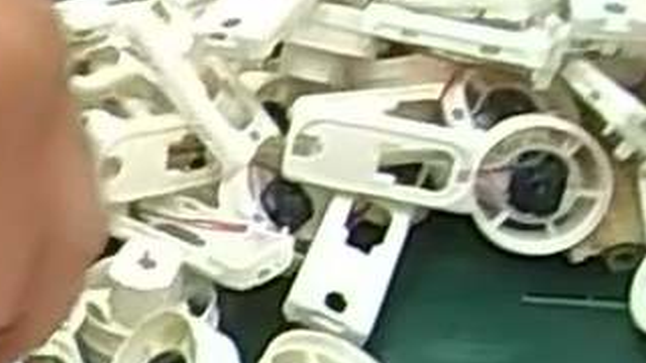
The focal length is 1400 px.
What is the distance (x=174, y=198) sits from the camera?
1.374ft

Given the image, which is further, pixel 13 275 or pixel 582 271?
pixel 582 271

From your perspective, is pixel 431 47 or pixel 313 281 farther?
pixel 431 47

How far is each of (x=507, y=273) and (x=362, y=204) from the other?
4.9 centimetres

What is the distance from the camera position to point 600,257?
421 millimetres

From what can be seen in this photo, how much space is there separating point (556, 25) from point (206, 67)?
4.25 inches

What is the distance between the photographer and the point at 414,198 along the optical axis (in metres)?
0.416

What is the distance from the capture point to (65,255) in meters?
0.276

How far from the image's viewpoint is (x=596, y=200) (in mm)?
421

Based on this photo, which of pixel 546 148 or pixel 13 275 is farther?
pixel 546 148

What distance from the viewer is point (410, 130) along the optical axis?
16.33 inches

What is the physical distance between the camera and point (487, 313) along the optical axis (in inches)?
16.40

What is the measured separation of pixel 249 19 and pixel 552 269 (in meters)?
0.117

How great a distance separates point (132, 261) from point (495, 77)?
0.449 feet

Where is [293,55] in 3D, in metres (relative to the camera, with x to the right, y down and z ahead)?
(-0.009, -0.039, 0.439)

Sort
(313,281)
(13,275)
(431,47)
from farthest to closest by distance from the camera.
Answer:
1. (431,47)
2. (313,281)
3. (13,275)

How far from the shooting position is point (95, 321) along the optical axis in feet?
1.262

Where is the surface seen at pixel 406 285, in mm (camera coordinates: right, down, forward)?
(25, 31, 429)

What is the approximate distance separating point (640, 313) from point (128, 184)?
14.8 centimetres

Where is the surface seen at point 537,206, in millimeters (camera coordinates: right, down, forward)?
(63, 7, 422)

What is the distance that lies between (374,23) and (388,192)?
0.175 ft

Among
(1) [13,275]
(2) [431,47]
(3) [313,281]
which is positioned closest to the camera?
(1) [13,275]

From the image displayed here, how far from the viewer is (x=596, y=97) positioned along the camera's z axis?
426 mm
